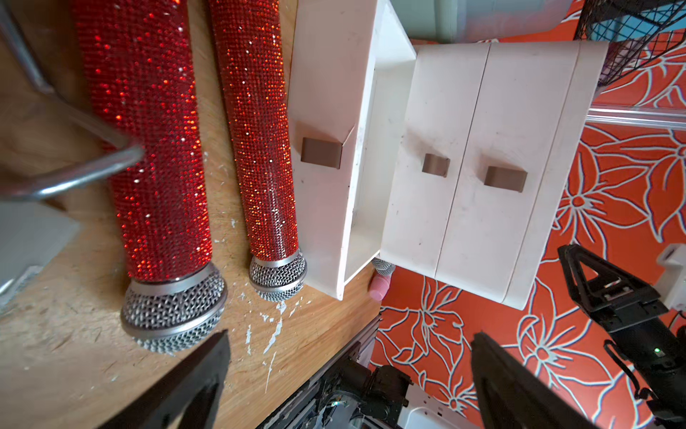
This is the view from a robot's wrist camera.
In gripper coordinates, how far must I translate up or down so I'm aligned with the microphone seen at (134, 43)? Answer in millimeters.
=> 100mm up
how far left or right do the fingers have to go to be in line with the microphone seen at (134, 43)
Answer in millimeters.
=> 89mm left
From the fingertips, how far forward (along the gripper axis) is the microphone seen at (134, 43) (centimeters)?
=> approximately 5.6cm
